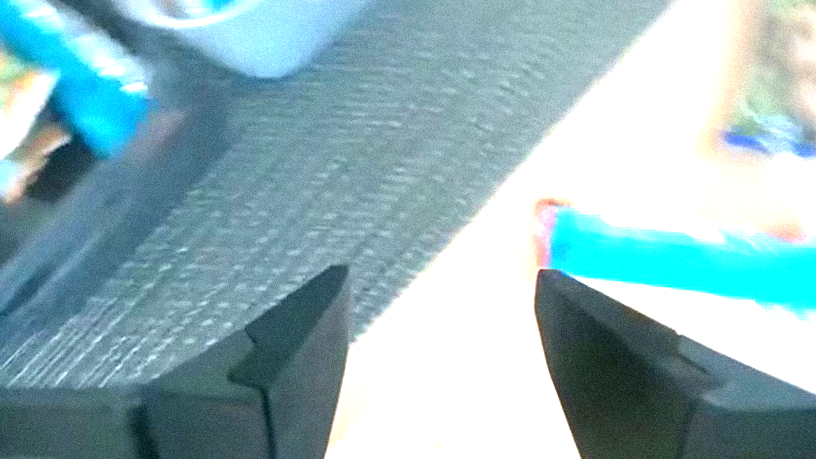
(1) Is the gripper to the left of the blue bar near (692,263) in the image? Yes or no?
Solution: yes
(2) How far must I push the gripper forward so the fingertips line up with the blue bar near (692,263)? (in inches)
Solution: 2.7 in
